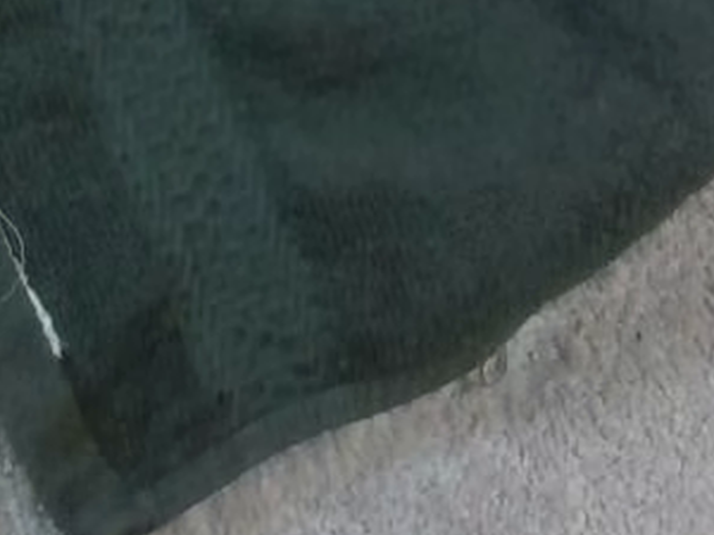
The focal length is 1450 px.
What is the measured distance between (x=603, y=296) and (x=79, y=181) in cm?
11.4

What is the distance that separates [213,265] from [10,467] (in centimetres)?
5.5

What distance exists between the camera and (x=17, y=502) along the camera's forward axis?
0.896 feet

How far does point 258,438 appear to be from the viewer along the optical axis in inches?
11.32

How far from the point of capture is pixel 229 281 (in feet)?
0.951

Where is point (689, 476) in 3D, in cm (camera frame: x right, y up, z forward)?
(6.9, -4.4, 31.4)

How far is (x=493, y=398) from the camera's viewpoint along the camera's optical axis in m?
0.304

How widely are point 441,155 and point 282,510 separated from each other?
8.1 cm

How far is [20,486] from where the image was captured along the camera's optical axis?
10.77 inches

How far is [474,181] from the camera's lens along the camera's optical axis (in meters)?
0.308

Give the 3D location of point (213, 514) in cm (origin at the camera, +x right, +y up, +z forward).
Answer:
(-2.8, -4.8, 28.4)

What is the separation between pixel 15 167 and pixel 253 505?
0.081 meters

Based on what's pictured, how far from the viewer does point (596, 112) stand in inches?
12.53

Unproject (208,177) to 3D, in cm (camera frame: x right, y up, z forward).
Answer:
(-3.0, 1.8, 29.2)

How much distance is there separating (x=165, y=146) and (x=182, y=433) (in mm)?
58

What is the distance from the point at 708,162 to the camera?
325 mm

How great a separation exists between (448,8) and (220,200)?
0.067 meters

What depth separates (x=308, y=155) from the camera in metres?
0.298
